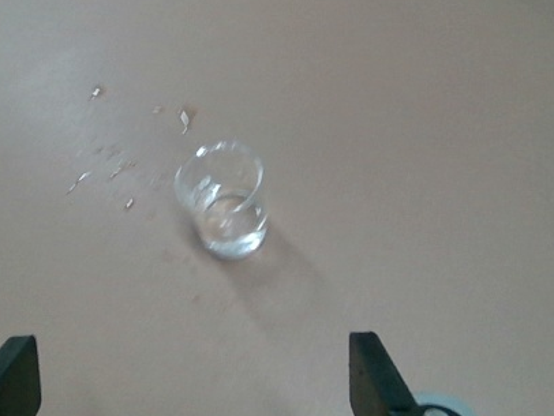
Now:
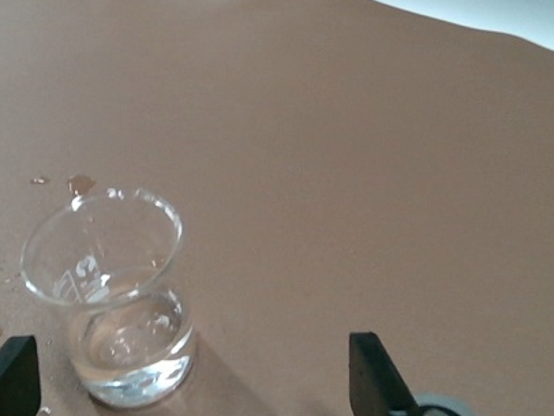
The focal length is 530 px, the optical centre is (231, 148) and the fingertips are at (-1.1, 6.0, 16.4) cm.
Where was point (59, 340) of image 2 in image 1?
[190, 220]
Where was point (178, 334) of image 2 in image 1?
[258, 220]
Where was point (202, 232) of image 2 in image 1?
[276, 159]
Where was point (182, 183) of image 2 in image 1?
[259, 118]
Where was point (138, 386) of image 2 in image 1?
[236, 248]
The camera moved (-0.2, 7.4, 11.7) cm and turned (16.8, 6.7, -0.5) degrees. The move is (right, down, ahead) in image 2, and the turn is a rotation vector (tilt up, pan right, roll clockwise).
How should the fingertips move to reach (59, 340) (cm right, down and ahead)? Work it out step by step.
Match in image 1: (190, 220)
Lens distortion: small
With the camera's turn undone = (190, 220) rotated by (-16.8, -6.7, 0.5) degrees = (118, 392)
Parallax in x = 118 − 59 = 59 px
Pixels from centre = 118 − 231 = -113 px
Depth = (focal length × move right − pixels from centre × move ahead) / parallax = (530 × (-0.2) − (-113) × 11.7) / 59 = (-106 − (-1322.1)) / 59 = 1216.1 / 59 = 20.6 cm
Right of the camera = (x − centre x) × depth / focal length = (59 − 231) × 20.6 / 530 = -6.7 cm
Down from the camera = (y − centre y) × depth / focal length = (340 − 148) × 20.6 / 530 = 7.5 cm
Offset = (right, down, depth) − fingertips = (-6.7, 7.5, 20.6) − (-1.1, 6.0, 16.4) = (-5.6, 1.5, 4.2) cm
Would closing now pinch that exact spot? no
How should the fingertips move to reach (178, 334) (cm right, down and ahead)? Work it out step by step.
Match in image 1: (258, 220)
Lens distortion: small
With the camera's turn undone = (258, 220) rotated by (-16.8, -6.7, 0.5) degrees = (194, 390)
Parallax in y = 390 − 334 = 56 px
Pixels from centre = 390 − 148 = 242 px
Depth = (focal length × move down − pixels from centre × move ahead) / parallax = (530 × 7.4 − 242 × 11.7) / 56 = (3922 − 2831.4) / 56 = 1090.6 / 56 = 19.5 cm
Right of the camera = (x − centre x) × depth / focal length = (178 − 231) × 19.5 / 530 = -1.9 cm
Down from the camera = (y − centre y) × depth / focal length = (334 − 148) × 19.5 / 530 = 6.8 cm
Offset = (right, down, depth) − fingertips = (-1.9, 6.8, 19.5) − (-1.1, 6.0, 16.4) = (-0.8, 0.8, 3.1) cm
Would closing now pinch that exact spot? no
